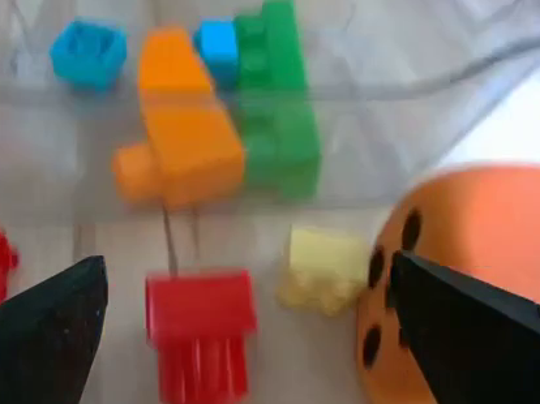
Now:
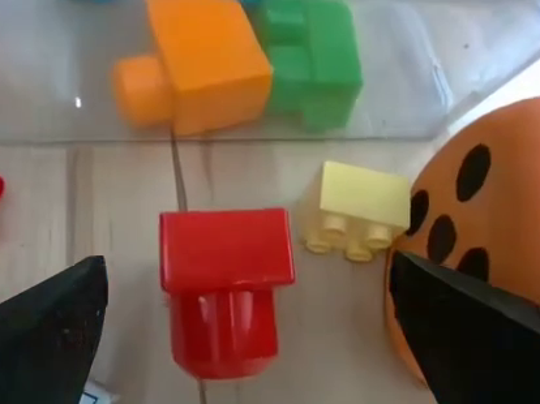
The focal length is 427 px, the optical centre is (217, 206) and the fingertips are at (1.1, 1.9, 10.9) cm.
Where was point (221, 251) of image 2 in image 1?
[196, 306]
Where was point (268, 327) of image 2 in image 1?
[239, 370]
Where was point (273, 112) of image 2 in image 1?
[249, 185]
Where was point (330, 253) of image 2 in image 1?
[303, 308]
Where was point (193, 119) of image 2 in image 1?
[181, 193]
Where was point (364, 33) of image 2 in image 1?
[322, 120]
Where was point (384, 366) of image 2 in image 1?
out of view
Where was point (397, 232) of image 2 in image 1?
[359, 288]
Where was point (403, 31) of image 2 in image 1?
[354, 118]
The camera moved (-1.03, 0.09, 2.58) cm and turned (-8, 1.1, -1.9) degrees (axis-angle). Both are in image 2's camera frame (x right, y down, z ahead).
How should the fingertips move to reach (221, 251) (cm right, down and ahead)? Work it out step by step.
Same point in image 1: (196, 306)
Lens distortion: small
Corrected for the turn = (196, 306) rotated by (8, -1.1, 1.9) degrees = (186, 244)
Parallax in x = 186 - 221 = -35 px
Pixels from centre = 186 - 217 = -31 px
Depth = (focal length * move right - pixels from centre * move ahead) / parallax = (427 * (-1.03) - (-31) * 2.58) / (-35) = (-439.81 - (-79.98)) / (-35) = -359.83 / (-35) = 10.3 cm
Right of the camera = (x - centre x) * depth / focal length = (221 - 217) * 10.3 / 427 = 0.1 cm
Down from the camera = (y - centre y) * depth / focal length = (251 - 206) * 10.3 / 427 = 1.1 cm
From the fingertips = (right, down, depth) - fingertips = (0.1, 1.1, 10.3) - (1.1, 1.9, 10.9) = (-1.0, -0.8, -0.6) cm
Is that point where the fingertips would close? yes
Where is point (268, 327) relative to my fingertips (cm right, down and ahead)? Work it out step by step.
Same point in image 1: (239, 370)
Lens distortion: small
Corrected for the turn = (239, 370) rotated by (8, -1.1, 1.9) degrees = (226, 305)
Parallax in x = 226 - 268 = -42 px
Pixels from centre = 226 - 217 = 9 px
Depth = (focal length * move right - pixels from centre * move ahead) / parallax = (427 * (-1.03) - 9 * 2.58) / (-42) = (-439.81 - 23.22) / (-42) = -463.03 / (-42) = 11.0 cm
Right of the camera = (x - centre x) * depth / focal length = (268 - 217) * 11.0 / 427 = 1.3 cm
Down from the camera = (y - centre y) * depth / focal length = (327 - 206) * 11.0 / 427 = 3.1 cm
From the fingertips = (right, down, depth) - fingertips = (1.3, 3.1, 11.0) - (1.1, 1.9, 10.9) = (0.2, 1.2, 0.1) cm
Is that point where the fingertips would close? maybe
